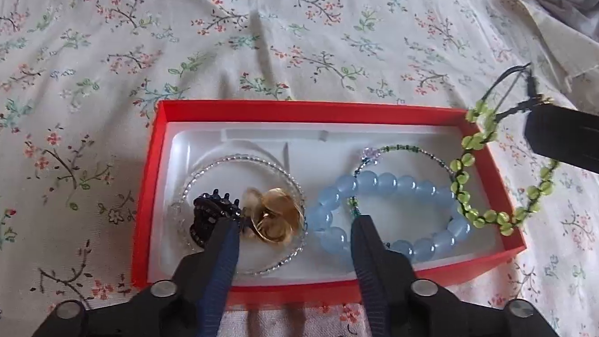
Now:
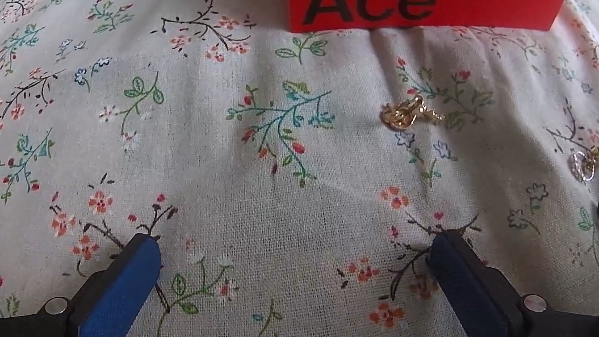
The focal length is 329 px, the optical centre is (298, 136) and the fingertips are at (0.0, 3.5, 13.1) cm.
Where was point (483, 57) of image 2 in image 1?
out of view
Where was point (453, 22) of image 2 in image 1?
[346, 301]
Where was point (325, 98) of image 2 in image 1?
out of view
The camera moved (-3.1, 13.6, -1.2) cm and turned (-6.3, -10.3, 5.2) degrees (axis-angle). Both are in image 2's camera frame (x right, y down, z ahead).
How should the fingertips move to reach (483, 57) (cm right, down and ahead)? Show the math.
Match in image 1: out of view, so can't triangulate
Depth ≈ 15.2 cm
Right of the camera ≈ 9.8 cm
Down from the camera ≈ -4.2 cm
Offset = (right, down, depth) - fingertips = (9.8, -4.2, 15.2) - (0.0, 3.5, 13.1) = (9.8, -7.7, 2.1) cm
Between the fingers? no
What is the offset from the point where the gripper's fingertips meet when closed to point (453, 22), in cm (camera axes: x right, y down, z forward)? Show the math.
Match in image 1: (346, 301)
Lens distortion: too large to triangulate
Depth ≈ 17.1 cm
Right of the camera ≈ 9.2 cm
Down from the camera ≈ -6.7 cm
Offset = (right, down, depth) - fingertips = (9.2, -6.7, 17.1) - (0.0, 3.5, 13.1) = (9.2, -10.2, 4.0) cm
Between the fingers? no
